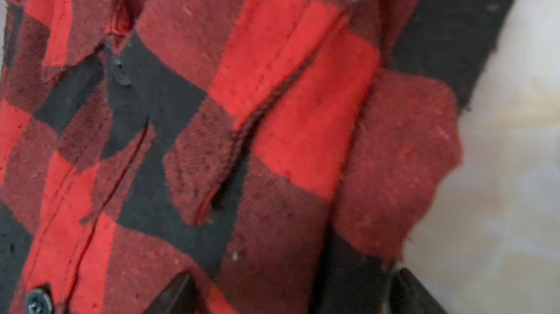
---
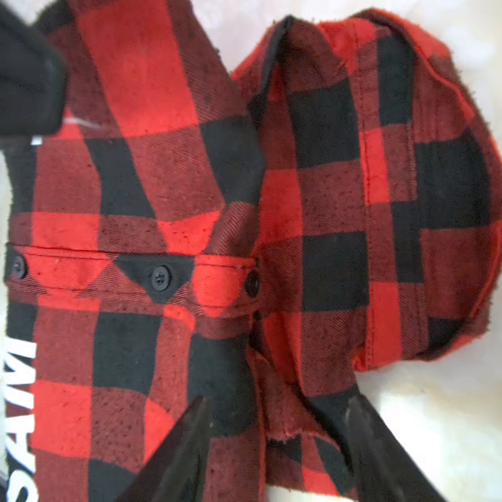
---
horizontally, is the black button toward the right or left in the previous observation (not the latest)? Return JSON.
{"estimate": "left"}
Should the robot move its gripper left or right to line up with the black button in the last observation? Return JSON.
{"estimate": "left"}
